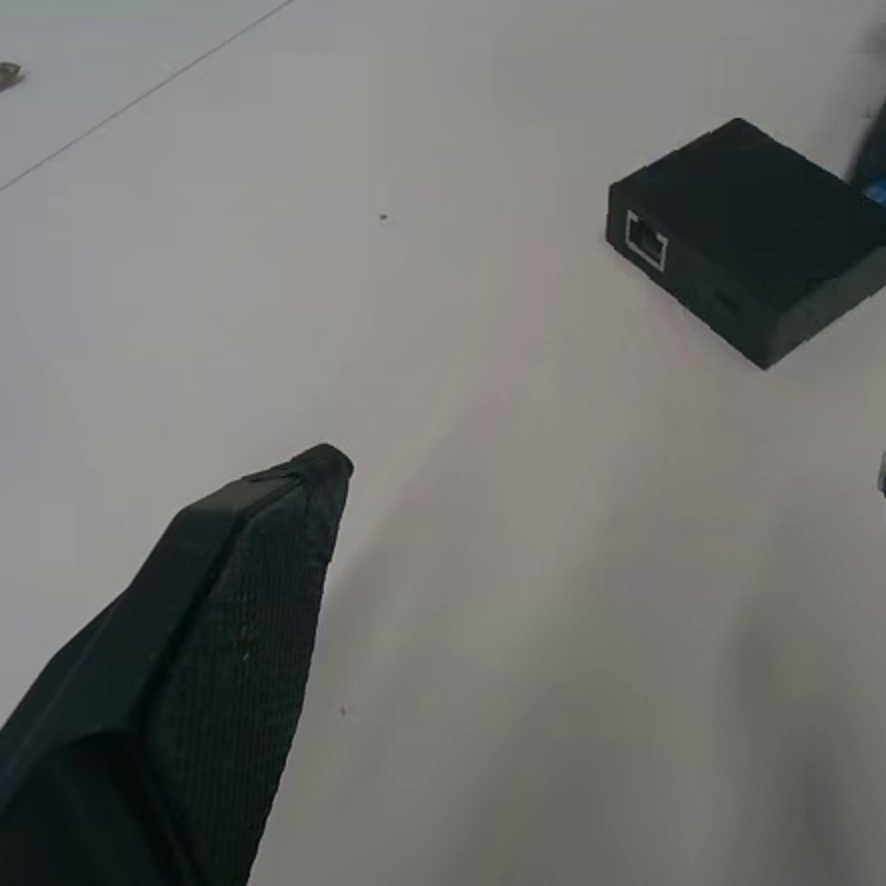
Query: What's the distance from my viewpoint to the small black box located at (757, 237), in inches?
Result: 7.3 inches
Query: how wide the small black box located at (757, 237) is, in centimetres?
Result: 6.0 centimetres
